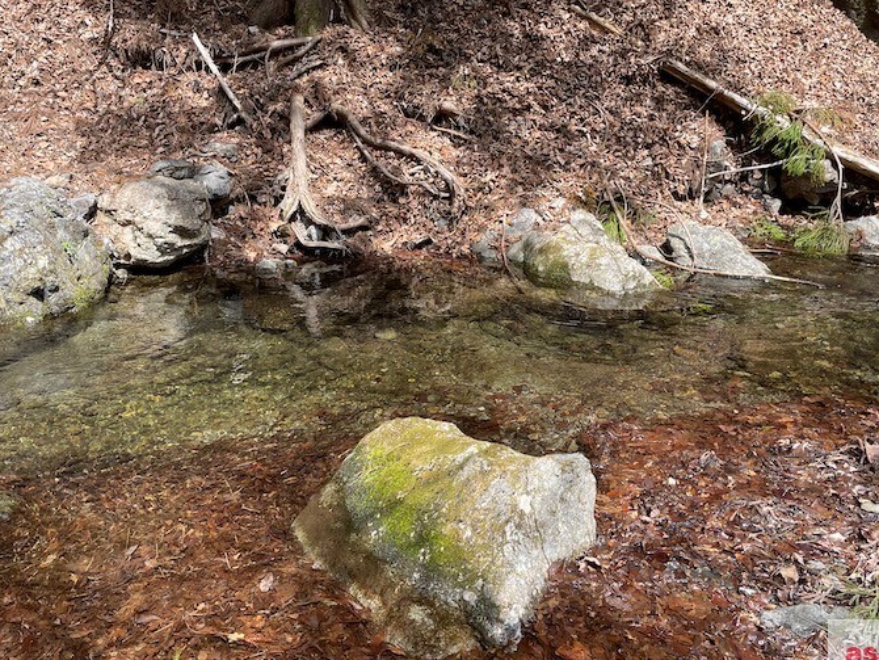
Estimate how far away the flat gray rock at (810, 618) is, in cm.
270.5
